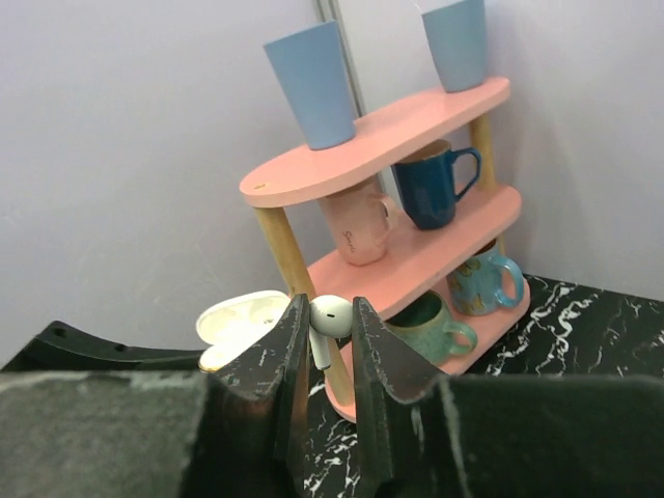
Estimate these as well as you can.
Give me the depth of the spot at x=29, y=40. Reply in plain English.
478 mm or so.

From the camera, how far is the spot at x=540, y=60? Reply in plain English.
541 mm.

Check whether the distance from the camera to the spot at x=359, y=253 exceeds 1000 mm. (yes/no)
No

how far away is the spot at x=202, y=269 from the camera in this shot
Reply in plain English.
It's about 660 mm away.

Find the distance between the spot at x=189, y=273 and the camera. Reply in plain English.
It's roughly 645 mm from the lens.

